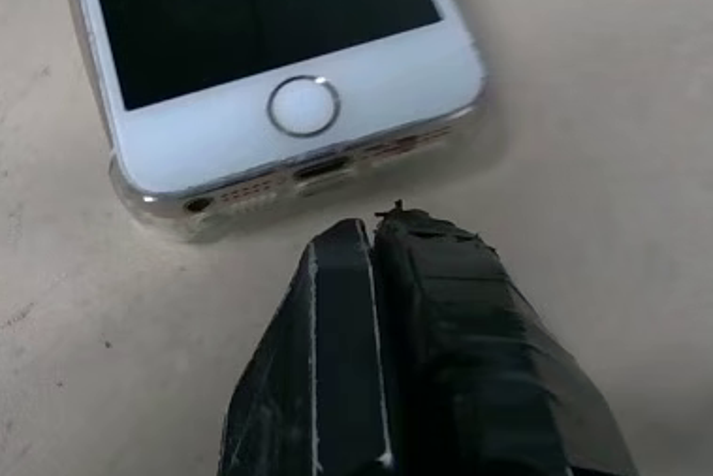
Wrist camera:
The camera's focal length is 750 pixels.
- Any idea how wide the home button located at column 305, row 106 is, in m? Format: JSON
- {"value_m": 0.010}
